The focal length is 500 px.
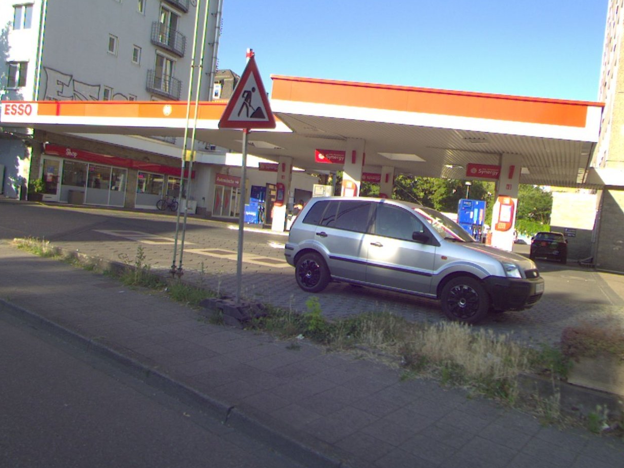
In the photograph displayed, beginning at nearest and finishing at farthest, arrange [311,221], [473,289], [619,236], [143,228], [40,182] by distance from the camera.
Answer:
[473,289] → [311,221] → [143,228] → [619,236] → [40,182]

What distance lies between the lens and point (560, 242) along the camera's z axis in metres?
25.0

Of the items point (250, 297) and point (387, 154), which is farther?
point (387, 154)

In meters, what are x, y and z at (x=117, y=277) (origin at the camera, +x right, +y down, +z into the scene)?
(-3.11, 0.67, 8.17)

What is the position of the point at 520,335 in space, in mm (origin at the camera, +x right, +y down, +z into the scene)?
(2544, 1195, 6077)

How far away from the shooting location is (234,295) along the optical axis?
6.61 m

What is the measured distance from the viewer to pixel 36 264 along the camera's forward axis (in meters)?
8.81

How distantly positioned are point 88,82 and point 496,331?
26554mm

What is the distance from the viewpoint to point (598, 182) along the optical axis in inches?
799

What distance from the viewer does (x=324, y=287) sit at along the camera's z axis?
789 centimetres

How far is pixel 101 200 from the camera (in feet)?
93.4

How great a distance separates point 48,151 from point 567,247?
2626 cm

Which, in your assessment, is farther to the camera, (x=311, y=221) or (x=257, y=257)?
(x=257, y=257)

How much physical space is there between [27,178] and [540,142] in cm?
2298

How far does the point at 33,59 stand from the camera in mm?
24647

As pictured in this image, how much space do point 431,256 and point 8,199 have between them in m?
24.6

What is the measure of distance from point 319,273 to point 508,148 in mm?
9104

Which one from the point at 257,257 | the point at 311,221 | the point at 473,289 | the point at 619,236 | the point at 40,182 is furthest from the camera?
the point at 40,182

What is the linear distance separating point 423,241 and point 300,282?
7.26 ft

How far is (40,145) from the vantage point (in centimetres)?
2502

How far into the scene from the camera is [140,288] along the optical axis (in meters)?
7.53

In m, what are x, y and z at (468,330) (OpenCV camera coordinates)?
(1.92, 1.14, 6.12)

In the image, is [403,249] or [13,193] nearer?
[403,249]
